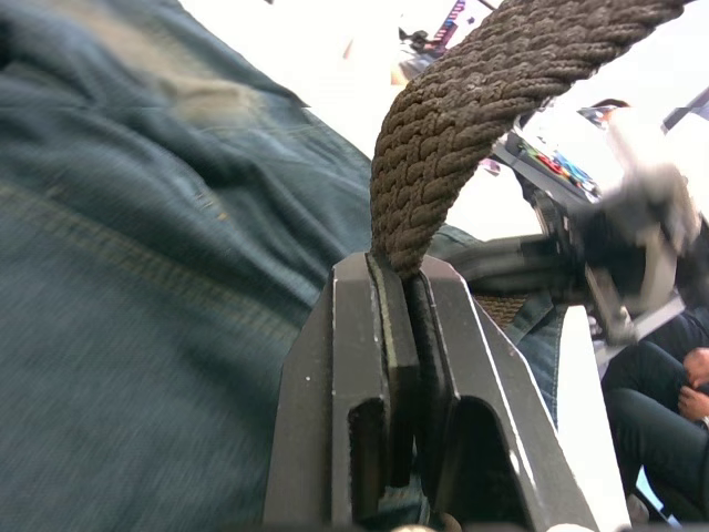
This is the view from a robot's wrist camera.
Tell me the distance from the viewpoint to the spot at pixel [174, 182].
203 mm
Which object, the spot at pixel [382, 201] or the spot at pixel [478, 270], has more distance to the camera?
the spot at pixel [478, 270]
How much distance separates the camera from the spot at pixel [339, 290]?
72 mm
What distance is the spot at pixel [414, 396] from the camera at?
63 mm
